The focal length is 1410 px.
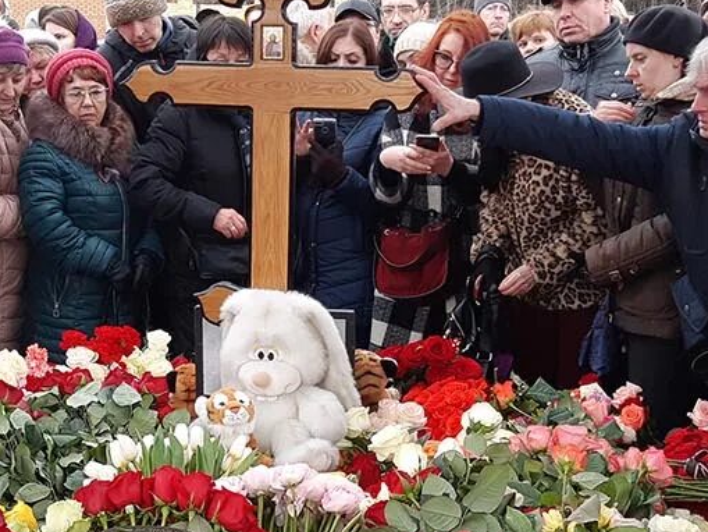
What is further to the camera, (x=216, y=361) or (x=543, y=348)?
(x=543, y=348)

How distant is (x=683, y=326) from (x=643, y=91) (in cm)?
85

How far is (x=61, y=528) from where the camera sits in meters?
2.12

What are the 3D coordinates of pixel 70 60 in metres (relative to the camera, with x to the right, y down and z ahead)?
(-0.95, -0.69, 4.73)

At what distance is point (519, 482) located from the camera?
8.57ft

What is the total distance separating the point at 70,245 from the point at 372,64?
127 cm

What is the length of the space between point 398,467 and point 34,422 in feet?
2.63

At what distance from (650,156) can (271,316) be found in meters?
1.47

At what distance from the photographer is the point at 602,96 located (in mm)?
5135

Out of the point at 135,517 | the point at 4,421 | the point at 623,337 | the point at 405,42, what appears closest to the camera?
the point at 135,517

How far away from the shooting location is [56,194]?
4637 millimetres

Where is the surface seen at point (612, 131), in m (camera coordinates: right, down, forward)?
(0.68, -0.35, 3.75)

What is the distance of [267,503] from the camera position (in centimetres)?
238

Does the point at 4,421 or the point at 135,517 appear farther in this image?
the point at 4,421

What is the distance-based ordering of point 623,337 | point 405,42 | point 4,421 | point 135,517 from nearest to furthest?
1. point 135,517
2. point 4,421
3. point 623,337
4. point 405,42

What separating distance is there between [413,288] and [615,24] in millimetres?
1435

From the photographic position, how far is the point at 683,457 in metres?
2.93

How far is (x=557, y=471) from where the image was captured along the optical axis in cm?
270

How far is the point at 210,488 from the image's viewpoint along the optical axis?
86.2 inches

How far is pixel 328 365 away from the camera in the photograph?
2.80m

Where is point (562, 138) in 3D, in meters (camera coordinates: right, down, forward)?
(0.54, -0.33, 3.68)

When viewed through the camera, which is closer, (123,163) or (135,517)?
(135,517)

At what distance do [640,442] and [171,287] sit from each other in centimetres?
213
